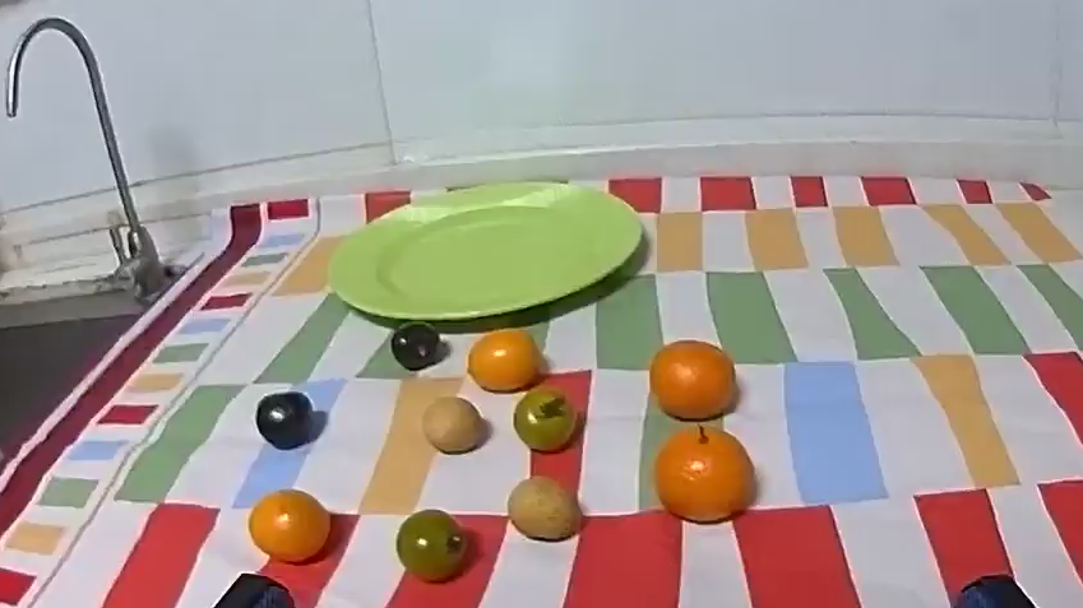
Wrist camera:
Query: How wide is the small orange fruit at x=702, y=468 from the gripper's point of view?
(A) 40 millimetres
(B) 4 millimetres
(C) 19 millimetres
(D) 9 millimetres
Result: A
Query: How far is the small orange fruit at x=702, y=468 from the green fruit at x=433, y=548?
(A) 110 millimetres
(B) 76 millimetres
Result: A
